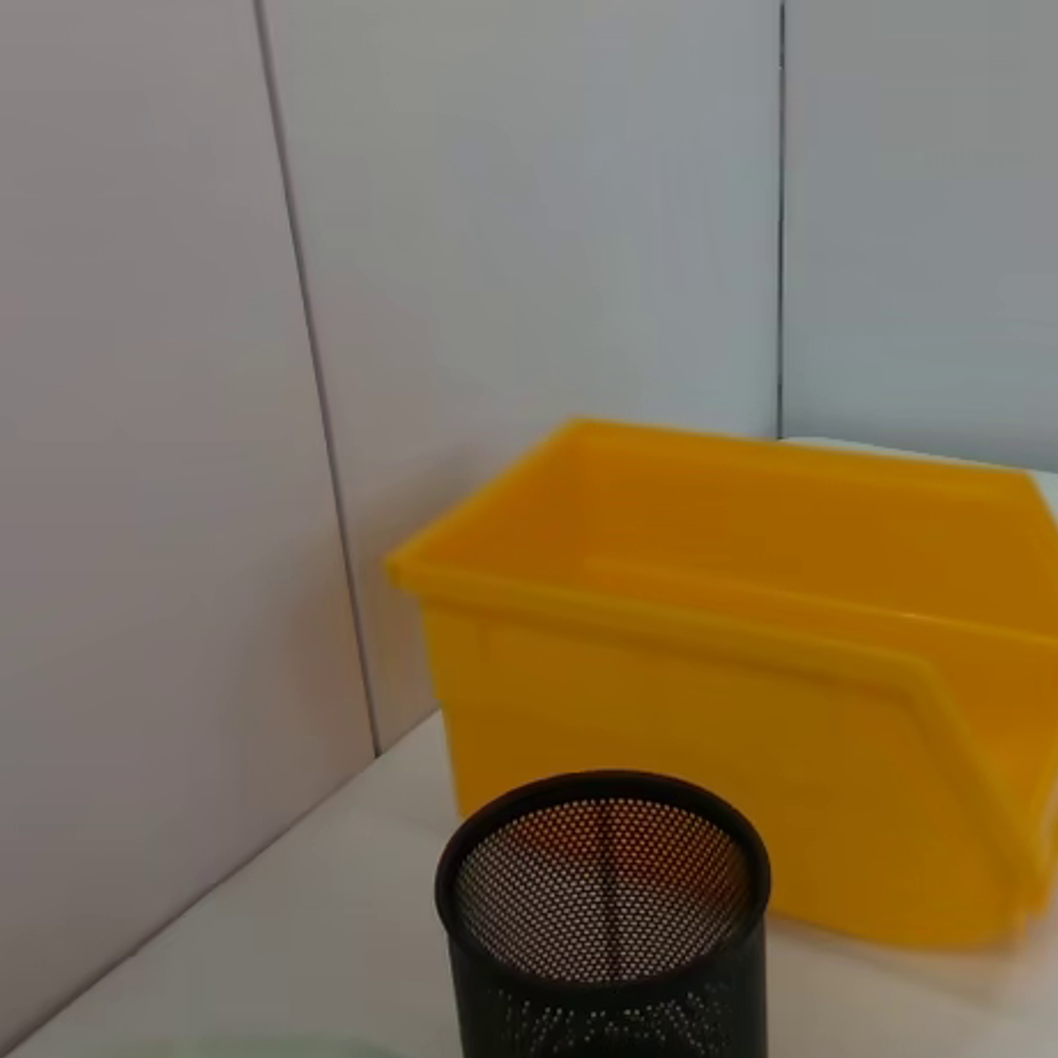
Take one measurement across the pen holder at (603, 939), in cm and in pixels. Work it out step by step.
Actual size ≈ 7.3 cm
Opposite edges: (447, 937), (764, 937)
Apparent size = 764 − 447 = 317 px
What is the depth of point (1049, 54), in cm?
72.3
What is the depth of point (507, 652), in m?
0.46
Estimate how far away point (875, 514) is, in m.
0.51
